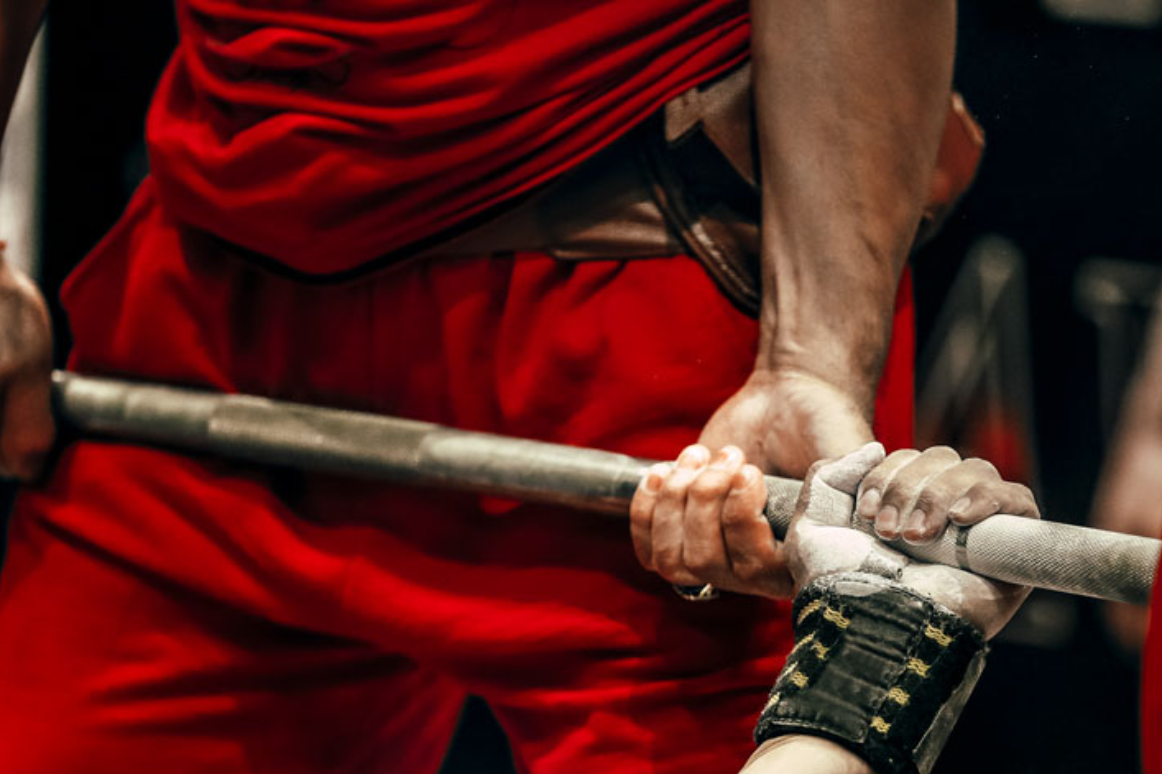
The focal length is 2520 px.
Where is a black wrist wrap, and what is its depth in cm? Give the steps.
Position in the image: (875, 674)
Opposite edges: (794, 623), (952, 723)
Span in pixels = √((952 − 794)² + (723 − 623)²) = 187 px
Actual span ≈ 8.2 cm
Distance from the camera = focal length × actual span ÷ span in pixels = 2520 × 8.2 ÷ 187 = 110.5 cm
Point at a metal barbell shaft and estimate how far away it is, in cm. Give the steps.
Position in the image: (546, 472)
Opposite edges: (53, 398), (1146, 571)
Span in pixels = √((1146 − 53)² + (571 − 398)²) = 1107 px
Actual span ≈ 54.5 cm
Distance from the camera = focal length × actual span ÷ span in pixels = 2520 × 54.5 ÷ 1107 = 124.1 cm
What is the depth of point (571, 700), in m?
1.25
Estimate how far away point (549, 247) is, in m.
1.27
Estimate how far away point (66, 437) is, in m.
1.37
